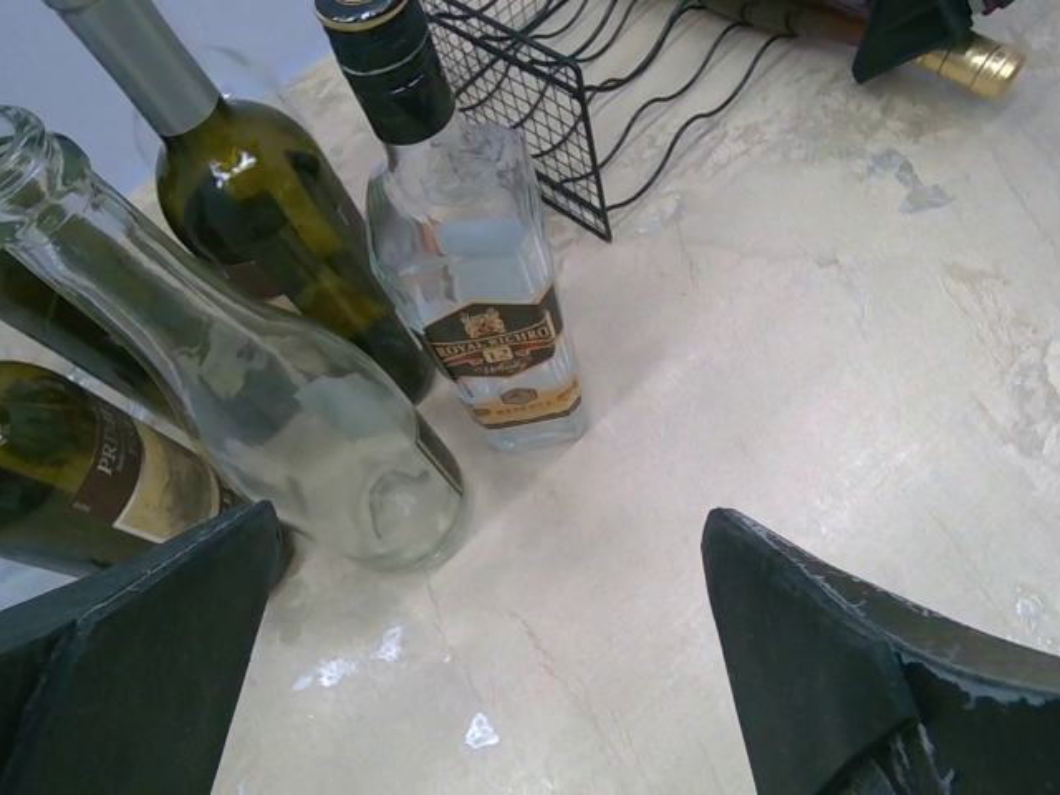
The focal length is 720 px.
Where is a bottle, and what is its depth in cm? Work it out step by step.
Pixel: (459, 244)
Endpoints: (370, 236), (538, 199)
Size in pixels = sqrt((538 - 370)^2 + (236 - 199)^2) = 172 px
Physical size ≈ 6.5 cm
Distance from the camera = focal length * physical size / size in pixels = 720 * 6.5 / 172 = 27.2 cm
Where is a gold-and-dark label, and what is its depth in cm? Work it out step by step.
Pixel: (492, 340)
Endpoints: (434, 352), (562, 325)
Size in pixels = sqrt((562 - 434)^2 + (352 - 325)^2) = 131 px
Physical size ≈ 5.8 cm
Distance from the camera = focal length * physical size / size in pixels = 720 * 5.8 / 131 = 31.9 cm
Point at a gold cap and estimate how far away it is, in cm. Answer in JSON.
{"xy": [981, 62], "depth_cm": 43.6}
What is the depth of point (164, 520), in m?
0.319
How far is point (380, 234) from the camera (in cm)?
26.7
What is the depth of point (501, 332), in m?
0.306
